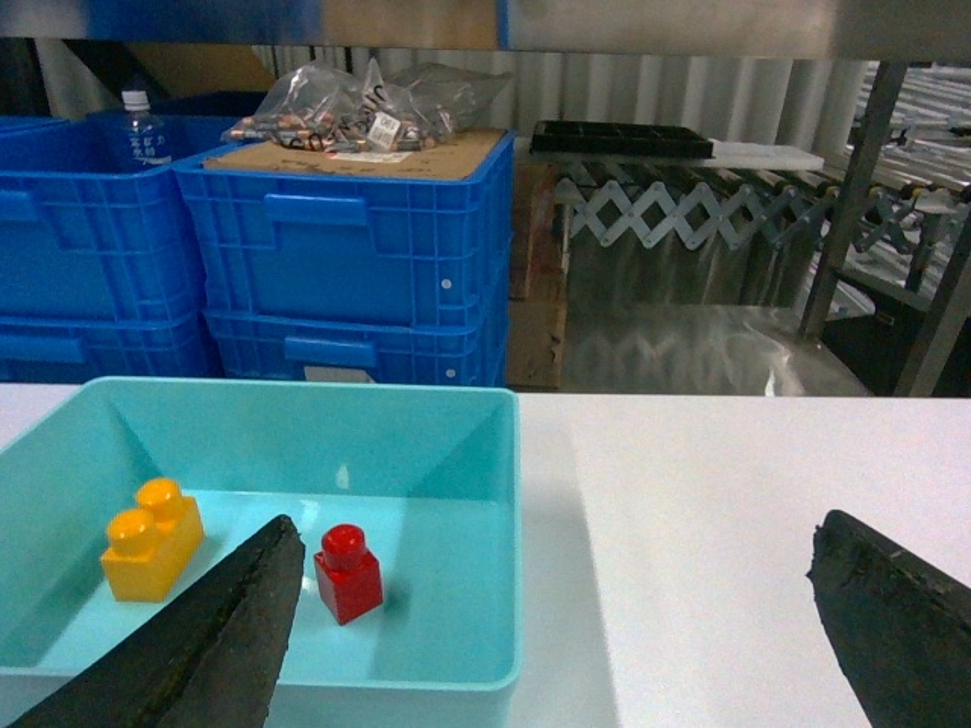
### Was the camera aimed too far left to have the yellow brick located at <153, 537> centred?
no

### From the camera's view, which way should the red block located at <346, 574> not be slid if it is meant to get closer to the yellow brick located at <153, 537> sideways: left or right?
right

